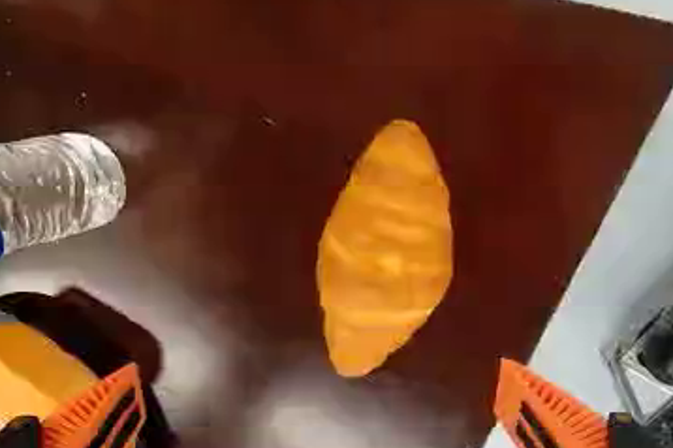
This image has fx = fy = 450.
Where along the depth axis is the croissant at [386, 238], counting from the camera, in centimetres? From where the picture was taken, the croissant at [386, 238] is about 21.3 centimetres away.
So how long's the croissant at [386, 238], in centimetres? Tip to tip, the croissant at [386, 238] measures about 12.3 centimetres.
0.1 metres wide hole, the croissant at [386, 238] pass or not yes
